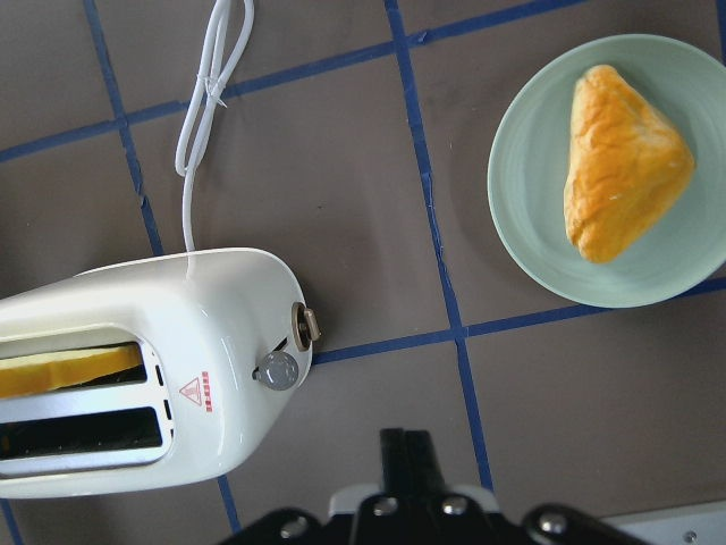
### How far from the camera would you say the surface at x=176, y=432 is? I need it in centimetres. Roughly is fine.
32

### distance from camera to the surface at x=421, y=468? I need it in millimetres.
133

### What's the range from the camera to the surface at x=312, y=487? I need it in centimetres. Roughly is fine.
49

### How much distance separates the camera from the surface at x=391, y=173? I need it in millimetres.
434

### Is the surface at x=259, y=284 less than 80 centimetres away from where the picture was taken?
yes

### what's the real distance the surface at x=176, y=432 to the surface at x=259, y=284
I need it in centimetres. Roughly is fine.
11

